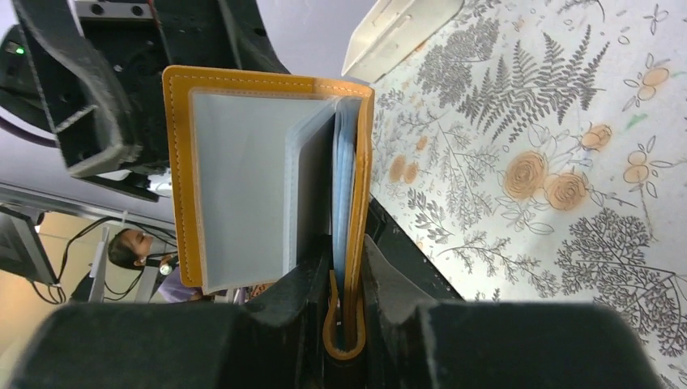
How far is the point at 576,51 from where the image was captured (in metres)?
0.26

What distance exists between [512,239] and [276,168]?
0.21 metres

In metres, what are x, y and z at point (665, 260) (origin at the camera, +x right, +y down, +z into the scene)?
(0.164, 0.032, 0.178)

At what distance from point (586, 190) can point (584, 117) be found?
0.06 meters

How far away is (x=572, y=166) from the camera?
0.24m

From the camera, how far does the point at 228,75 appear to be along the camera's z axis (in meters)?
0.14

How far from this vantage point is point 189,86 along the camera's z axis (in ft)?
0.43

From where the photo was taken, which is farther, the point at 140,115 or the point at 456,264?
the point at 456,264

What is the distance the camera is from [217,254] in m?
0.15

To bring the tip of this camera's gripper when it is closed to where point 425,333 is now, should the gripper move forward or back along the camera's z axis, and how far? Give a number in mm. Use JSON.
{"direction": "back", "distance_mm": 115}

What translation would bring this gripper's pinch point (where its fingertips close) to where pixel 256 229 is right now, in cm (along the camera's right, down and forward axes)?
(-3.8, -0.5, 0.0)

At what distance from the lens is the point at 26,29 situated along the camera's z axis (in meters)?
0.17

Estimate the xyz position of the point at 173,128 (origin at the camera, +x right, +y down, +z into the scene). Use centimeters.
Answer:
(-6.8, -2.8, 13.8)

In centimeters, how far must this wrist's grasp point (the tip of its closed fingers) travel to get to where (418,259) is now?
24.1

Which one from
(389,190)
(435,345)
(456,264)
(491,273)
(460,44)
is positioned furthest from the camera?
(389,190)

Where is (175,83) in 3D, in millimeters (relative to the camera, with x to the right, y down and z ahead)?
(-65, -43, 132)

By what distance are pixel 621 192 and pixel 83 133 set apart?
0.982 ft

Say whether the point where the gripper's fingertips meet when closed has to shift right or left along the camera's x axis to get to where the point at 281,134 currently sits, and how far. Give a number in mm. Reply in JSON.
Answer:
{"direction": "left", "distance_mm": 25}

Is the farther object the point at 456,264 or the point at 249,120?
the point at 456,264

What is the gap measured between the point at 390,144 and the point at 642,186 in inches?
13.55

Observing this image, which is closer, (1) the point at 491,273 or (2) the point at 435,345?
(2) the point at 435,345

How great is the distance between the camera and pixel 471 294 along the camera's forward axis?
291 millimetres

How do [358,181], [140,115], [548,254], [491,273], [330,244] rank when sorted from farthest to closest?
[491,273] → [548,254] → [140,115] → [330,244] → [358,181]

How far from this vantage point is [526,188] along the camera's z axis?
0.27m

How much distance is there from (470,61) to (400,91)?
0.16 metres

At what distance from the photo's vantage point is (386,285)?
89mm

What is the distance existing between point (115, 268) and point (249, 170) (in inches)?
30.28
